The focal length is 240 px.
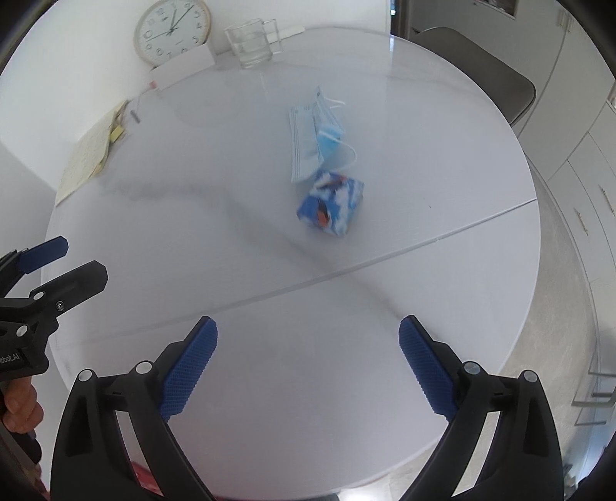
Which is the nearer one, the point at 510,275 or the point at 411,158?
the point at 510,275

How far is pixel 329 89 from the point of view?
358 mm

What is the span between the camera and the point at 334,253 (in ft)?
0.819

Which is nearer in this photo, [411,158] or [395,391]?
[395,391]

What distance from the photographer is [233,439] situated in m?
0.190

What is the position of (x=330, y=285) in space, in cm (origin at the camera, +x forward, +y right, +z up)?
(23.8, 2.3, -3.2)

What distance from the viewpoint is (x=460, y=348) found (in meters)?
0.196

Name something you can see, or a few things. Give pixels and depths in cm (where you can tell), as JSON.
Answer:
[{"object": "round white marble table", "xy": [269, 251], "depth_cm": 26.0}, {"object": "pale blue face mask", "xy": [313, 137]}]

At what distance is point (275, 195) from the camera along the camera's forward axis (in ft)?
0.936

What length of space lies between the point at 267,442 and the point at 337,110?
1.509 feet

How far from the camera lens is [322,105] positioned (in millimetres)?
284

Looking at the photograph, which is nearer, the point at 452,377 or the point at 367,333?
the point at 452,377

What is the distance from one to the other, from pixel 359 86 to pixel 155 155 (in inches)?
16.13

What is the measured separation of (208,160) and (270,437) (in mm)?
381

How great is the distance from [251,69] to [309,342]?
1.934ft

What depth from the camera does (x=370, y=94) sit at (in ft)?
1.120

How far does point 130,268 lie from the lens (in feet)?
0.922

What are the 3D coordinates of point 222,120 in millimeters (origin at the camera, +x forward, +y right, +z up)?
(364, -155, 243)
